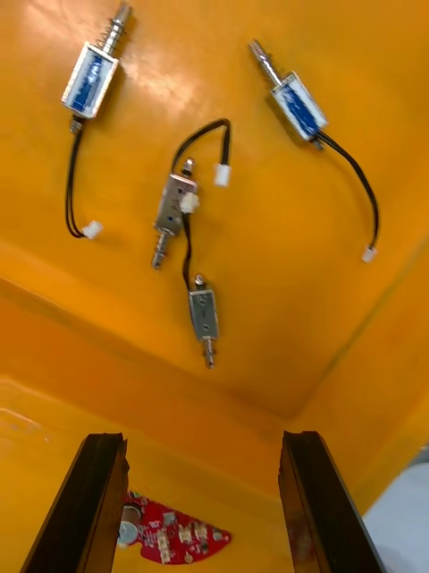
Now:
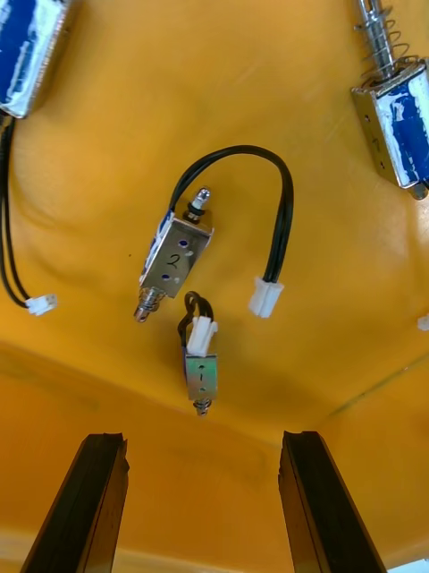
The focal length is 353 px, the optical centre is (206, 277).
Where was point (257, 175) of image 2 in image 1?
[222, 154]
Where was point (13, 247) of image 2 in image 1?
[72, 220]
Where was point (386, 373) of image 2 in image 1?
[358, 318]
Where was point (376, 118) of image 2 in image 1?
[277, 103]
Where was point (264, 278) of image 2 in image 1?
[220, 162]
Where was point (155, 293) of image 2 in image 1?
[164, 234]
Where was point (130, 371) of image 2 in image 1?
[150, 329]
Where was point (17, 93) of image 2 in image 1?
[88, 107]
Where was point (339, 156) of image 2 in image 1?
[268, 136]
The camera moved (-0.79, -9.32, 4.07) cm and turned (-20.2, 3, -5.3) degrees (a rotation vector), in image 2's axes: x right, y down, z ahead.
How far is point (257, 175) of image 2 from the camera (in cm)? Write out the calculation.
Match in image 1: (222, 154)
Lens distortion: small
Corrected for the turn = (222, 154) rotated by (20.2, -3, 5.3) degrees = (225, -11)
Shift in y = -11 − 175 = -186 px
Pixels from centre = -11 − 277 = -288 px
Depth = (focal length × move down − pixels from centre × move ahead) / shift = (353 × (-9.32) − (-288) × 4.07) / (-186) = (-3289.96 − (-1172.16)) / (-186) = -2117.8 / (-186) = 11.4 cm
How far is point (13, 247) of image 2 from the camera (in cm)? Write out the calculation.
Match in image 1: (72, 220)
Lens distortion: small
Corrected for the turn = (72, 220) rotated by (20.2, -3, 5.3) degrees = (43, 59)
Shift in y = 59 − 247 = -188 px
Pixels from centre = 59 − 277 = -218 px
Depth = (focal length × move down − pixels from centre × move ahead) / shift = (353 × (-9.32) − (-218) × 4.07) / (-188) = (-3289.96 − (-887.26)) / (-188) = -2402.7 / (-188) = 12.8 cm
